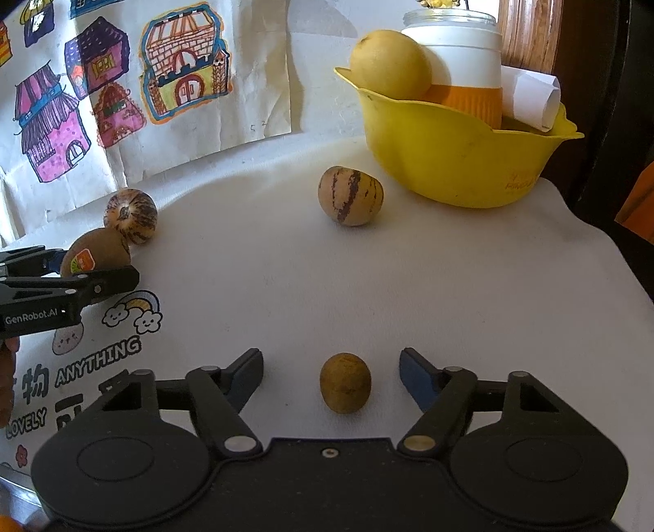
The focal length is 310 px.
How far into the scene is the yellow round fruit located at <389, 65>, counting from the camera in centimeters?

15.4 cm

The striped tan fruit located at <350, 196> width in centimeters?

4.8 cm

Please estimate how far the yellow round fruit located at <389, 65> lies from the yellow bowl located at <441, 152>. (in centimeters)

6.9 cm

